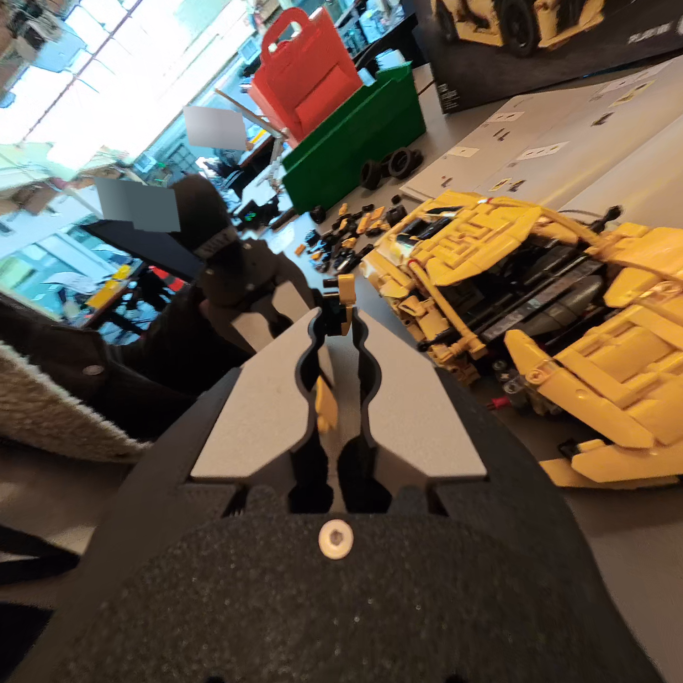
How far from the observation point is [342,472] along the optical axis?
211 mm

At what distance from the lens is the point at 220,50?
4785mm

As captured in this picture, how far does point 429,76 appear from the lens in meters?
0.735

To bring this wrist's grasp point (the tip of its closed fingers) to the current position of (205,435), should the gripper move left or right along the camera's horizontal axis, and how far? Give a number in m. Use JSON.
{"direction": "left", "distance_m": 0.034}

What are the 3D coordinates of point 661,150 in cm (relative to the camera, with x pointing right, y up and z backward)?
(19.9, 11.9, -17.9)

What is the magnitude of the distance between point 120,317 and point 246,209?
3.382 metres

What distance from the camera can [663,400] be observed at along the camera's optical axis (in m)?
0.108

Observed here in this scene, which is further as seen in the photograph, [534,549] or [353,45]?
[353,45]

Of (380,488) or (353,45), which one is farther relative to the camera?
(353,45)

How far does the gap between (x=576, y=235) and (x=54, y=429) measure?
41.1 centimetres

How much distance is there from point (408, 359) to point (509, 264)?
0.431ft

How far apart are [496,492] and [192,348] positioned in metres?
0.376

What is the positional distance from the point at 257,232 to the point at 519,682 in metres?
0.937

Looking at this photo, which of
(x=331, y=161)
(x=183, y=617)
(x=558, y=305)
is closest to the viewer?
(x=183, y=617)

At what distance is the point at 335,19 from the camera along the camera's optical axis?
4.351 metres

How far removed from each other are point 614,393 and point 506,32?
48.5 cm

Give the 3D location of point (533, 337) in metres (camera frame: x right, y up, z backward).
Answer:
(0.100, 0.002, -0.149)

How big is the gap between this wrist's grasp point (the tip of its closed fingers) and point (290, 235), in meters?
0.548

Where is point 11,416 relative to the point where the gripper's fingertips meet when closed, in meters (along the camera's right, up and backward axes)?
(-0.254, -0.073, -0.069)

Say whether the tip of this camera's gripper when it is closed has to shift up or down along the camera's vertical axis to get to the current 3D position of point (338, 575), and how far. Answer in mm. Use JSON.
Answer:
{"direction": "down", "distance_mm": 52}

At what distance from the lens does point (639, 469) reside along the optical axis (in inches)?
4.21

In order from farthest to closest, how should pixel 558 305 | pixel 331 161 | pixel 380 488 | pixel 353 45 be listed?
pixel 353 45
pixel 331 161
pixel 380 488
pixel 558 305

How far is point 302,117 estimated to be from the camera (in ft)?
3.043

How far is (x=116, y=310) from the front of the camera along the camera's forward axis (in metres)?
3.615

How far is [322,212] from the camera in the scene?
0.553 meters

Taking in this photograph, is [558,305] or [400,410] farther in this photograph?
[558,305]

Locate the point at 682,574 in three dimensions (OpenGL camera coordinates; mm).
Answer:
(126, -86, -106)
